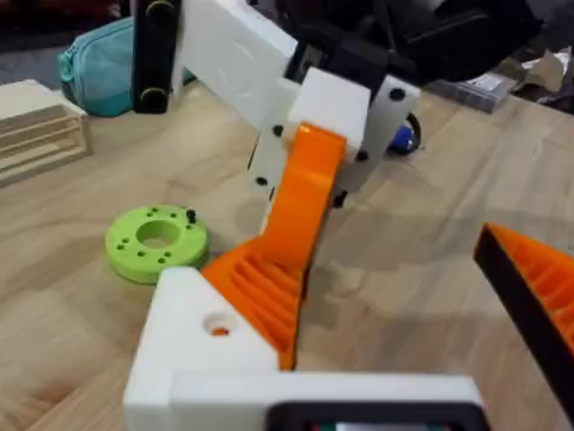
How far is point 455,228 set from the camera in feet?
1.63

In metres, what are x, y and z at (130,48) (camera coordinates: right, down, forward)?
(-0.211, -0.225, 0.586)

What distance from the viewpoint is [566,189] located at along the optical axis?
0.61 metres

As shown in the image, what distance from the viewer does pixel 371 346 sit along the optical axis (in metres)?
0.35

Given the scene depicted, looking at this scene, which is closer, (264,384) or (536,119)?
(264,384)

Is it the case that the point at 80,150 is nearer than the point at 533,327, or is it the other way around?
the point at 533,327

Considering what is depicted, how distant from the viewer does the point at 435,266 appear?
17.25 inches

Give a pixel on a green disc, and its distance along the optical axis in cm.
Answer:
(157, 243), 39.6 cm

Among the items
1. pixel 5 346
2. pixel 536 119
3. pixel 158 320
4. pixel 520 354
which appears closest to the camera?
pixel 158 320

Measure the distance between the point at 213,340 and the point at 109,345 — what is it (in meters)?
0.25

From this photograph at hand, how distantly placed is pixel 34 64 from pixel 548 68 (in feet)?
5.55

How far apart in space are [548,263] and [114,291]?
311 mm

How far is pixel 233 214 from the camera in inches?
17.81

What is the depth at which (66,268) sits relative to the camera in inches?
14.21

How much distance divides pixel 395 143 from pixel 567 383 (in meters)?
0.50

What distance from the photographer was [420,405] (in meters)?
0.08

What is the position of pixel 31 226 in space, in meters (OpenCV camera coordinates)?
(-0.233, 0.010, 0.393)

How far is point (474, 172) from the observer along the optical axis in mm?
605
